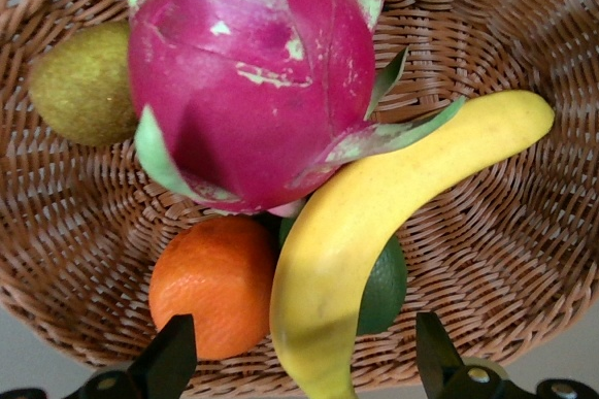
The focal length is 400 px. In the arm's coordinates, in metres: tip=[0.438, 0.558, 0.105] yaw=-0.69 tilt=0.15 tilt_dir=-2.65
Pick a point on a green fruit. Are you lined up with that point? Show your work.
Green fruit: at (387, 290)
Spot straight below the gripper: (306, 323)
Offset right in the image ≈ 0.036 m
Offset up in the image ≈ -0.004 m
Image right, in the arm's axes = (cos(yaw), sin(yaw)) = (cos(-0.69), sin(-0.69)) = (0.771, -0.637)
Image up, in the arm's axes = (-sin(yaw), cos(yaw)) = (0.637, 0.771)
Move = offset right × image right + offset up × image up = 0.036 × (0.771, -0.637) + (-0.004) × (0.637, 0.771) = (0.025, -0.026) m
New position = tip + move = (0.438, 0.558) + (0.025, -0.026) = (0.463, 0.532) m
Distance to move = √(0.025² + (-0.026)²) = 0.036 m
Lined up (within 0.02 m)? 0.036 ≥ 0.02, so no
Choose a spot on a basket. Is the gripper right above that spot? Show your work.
Basket: at (557, 239)
Spot straight below the gripper: (306, 323)
Offset right in the image ≈ 0.128 m
Offset up in the image ≈ 0.011 m
Image right, in the arm's axes = (cos(yaw), sin(yaw)) = (cos(-0.69), sin(-0.69)) = (0.771, -0.637)
Image up, in the arm's axes = (-sin(yaw), cos(yaw)) = (0.637, 0.771)
Move = offset right × image right + offset up × image up = 0.128 × (0.771, -0.637) + 0.011 × (0.637, 0.771) = (0.106, -0.073) m
New position = tip + move = (0.438, 0.558) + (0.106, -0.073) = (0.544, 0.485) m
Distance to move = √(0.106² + (-0.073)²) = 0.129 m
Lined up (within 0.02 m)? 0.129 ≥ 0.02, so no
